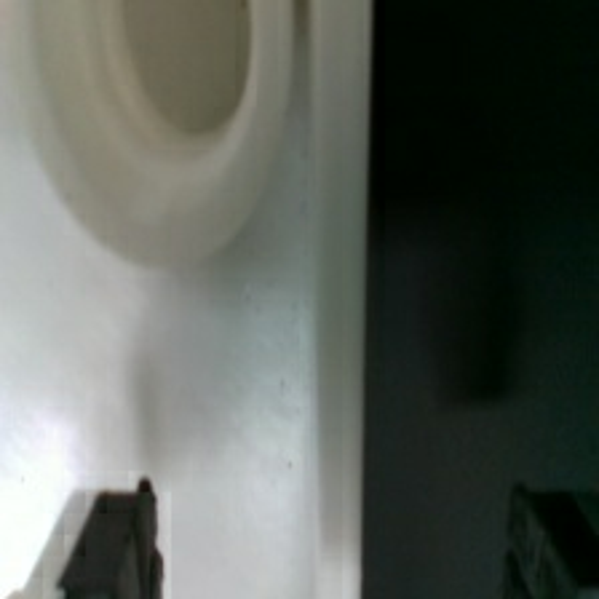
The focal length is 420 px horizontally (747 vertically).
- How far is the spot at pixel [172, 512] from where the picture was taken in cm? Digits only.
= 9.7
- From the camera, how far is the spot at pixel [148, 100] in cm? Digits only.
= 7.7
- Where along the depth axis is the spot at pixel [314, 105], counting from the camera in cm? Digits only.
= 7.9
